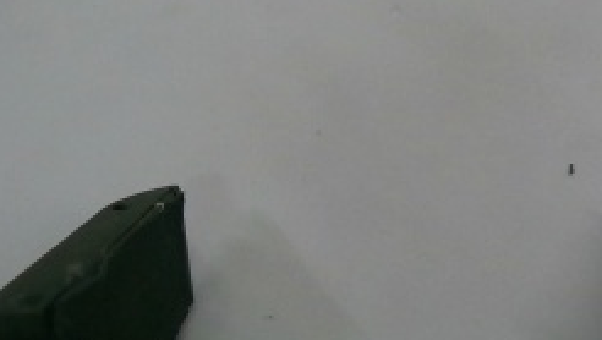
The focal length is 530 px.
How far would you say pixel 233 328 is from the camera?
0.321ft

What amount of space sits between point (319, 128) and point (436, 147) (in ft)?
0.08

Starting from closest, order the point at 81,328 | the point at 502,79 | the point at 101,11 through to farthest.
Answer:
the point at 81,328 < the point at 502,79 < the point at 101,11

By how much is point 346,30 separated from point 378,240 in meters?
0.05

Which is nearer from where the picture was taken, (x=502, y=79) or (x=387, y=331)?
(x=387, y=331)

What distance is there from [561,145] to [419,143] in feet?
0.10

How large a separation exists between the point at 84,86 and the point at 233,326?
0.222 feet

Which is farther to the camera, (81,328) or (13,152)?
(13,152)

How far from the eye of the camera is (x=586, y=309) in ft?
0.30

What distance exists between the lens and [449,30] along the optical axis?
12.5cm

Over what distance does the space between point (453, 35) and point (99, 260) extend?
0.305ft

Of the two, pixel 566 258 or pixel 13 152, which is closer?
pixel 566 258

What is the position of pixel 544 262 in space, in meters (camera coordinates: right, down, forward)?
(0.046, 0.018, 0.095)

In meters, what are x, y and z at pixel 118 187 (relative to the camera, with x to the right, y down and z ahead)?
(-0.037, 0.004, 0.116)

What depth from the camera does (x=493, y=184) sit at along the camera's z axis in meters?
0.10

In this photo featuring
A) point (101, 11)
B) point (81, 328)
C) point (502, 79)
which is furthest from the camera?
point (101, 11)

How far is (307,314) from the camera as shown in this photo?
0.319ft

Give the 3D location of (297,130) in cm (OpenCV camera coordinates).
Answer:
(0.0, -0.8, 11.7)

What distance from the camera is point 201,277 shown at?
10.4 cm

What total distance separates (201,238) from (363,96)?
0.05 m

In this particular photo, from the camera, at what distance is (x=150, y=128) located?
122 millimetres

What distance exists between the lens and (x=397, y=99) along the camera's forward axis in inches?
4.62

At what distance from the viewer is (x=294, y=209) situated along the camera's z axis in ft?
0.35
